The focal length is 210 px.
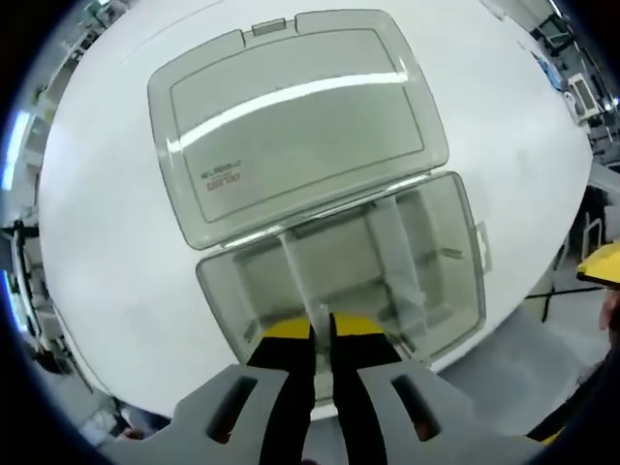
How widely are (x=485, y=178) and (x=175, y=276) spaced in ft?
1.000

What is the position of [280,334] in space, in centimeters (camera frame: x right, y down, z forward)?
(-1.7, 5.0, 8.4)

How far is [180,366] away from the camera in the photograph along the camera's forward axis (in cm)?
14.0

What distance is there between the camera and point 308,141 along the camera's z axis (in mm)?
104

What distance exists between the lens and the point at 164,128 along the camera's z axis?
3.28 inches

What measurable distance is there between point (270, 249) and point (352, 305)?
0.073 metres

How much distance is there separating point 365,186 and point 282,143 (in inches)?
1.96

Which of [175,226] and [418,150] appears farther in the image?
[175,226]

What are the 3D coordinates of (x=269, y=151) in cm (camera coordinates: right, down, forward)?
(-2.6, -4.0, 10.3)

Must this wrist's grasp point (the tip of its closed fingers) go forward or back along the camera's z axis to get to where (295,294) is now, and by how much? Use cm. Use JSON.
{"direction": "forward", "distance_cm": 1.9}

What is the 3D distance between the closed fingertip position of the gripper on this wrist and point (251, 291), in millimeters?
50

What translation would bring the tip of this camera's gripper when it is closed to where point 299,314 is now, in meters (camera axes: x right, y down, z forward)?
(-0.011, 0.015, 0.019)

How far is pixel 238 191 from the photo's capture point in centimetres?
10.5

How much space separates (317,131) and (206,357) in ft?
0.675

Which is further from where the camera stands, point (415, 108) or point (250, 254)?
point (250, 254)

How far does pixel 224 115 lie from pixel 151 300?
0.578 ft

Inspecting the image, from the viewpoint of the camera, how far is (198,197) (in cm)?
10.0

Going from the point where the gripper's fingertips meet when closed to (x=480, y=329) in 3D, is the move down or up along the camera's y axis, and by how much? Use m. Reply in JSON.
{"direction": "down", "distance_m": 0.026}

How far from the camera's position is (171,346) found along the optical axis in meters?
0.140

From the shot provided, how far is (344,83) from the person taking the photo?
9.7 cm

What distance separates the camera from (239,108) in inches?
3.70

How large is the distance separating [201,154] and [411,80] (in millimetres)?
134

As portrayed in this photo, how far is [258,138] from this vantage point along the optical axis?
0.100m

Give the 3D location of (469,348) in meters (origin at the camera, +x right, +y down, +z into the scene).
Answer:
(0.171, 0.138, 0.154)
